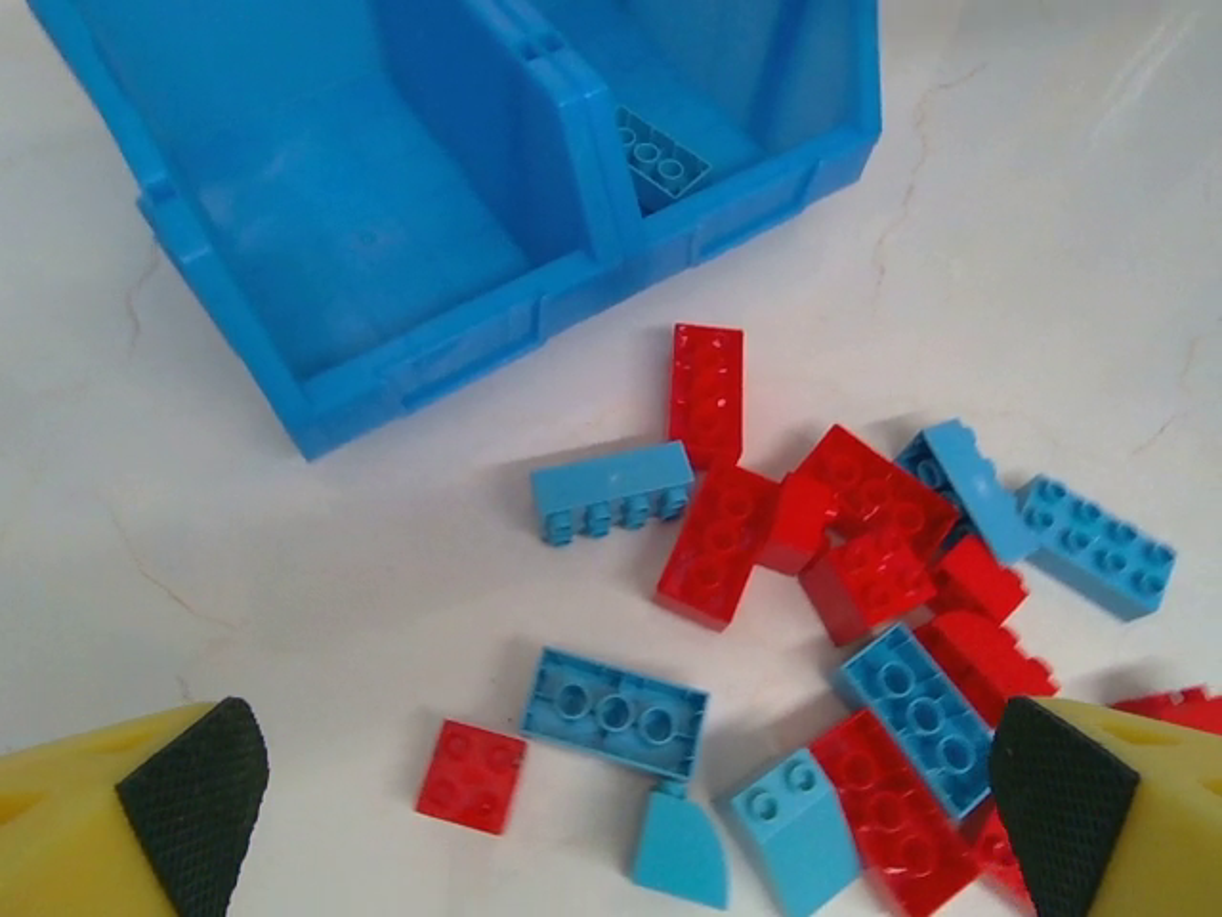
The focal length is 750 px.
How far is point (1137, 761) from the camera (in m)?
0.071
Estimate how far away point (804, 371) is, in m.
0.363
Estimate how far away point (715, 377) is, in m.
0.333
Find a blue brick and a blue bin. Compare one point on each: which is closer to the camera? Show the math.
Blue brick: pixel (1110, 562), depth ≈ 30.9 cm
Blue bin: pixel (396, 190), depth ≈ 39.1 cm
Compare the depths: 30.9 < 39.1
Answer: blue brick
